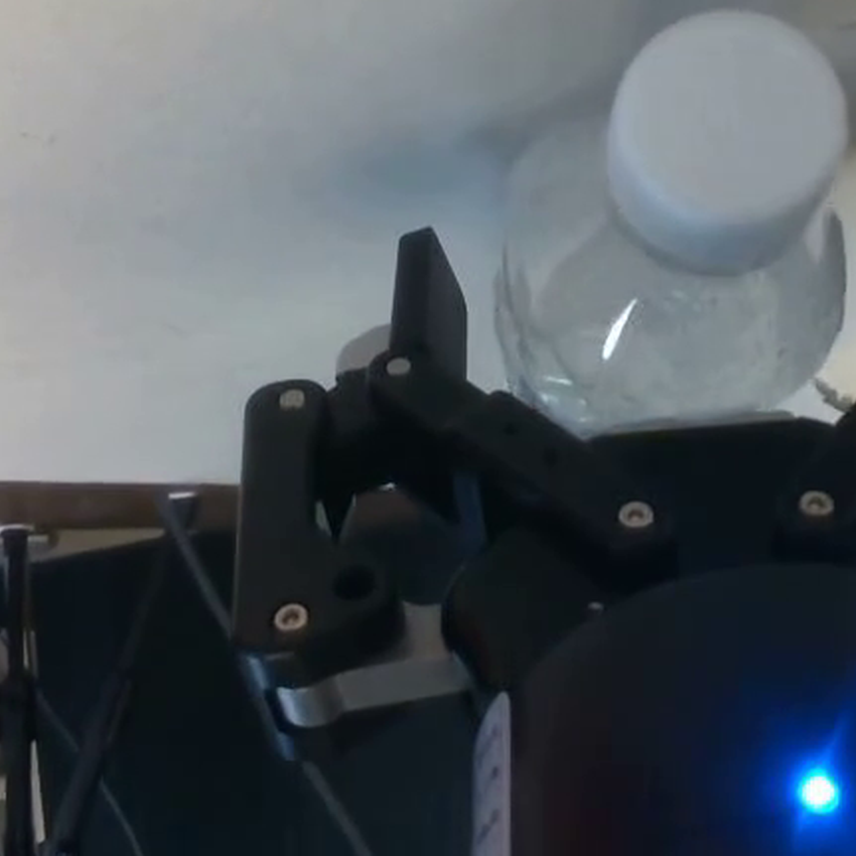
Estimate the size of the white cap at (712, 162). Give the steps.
True size: about 3.4 cm
Endpoints: (666, 255), (782, 24)
Size in pixels = sqrt((782 - 666)^2 + (255 - 24)^2) = 258 px
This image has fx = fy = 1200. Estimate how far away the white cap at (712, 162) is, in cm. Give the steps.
Depth = focal length * true size / size in pixels = 1200 * 3.4 / 258 = 15.8 cm
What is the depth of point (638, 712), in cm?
11.0
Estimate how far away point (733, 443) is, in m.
0.156
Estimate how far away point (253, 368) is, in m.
0.419
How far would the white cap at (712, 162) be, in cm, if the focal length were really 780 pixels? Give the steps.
Depth = focal length * true size / size in pixels = 780 * 3.4 / 258 = 10.3 cm
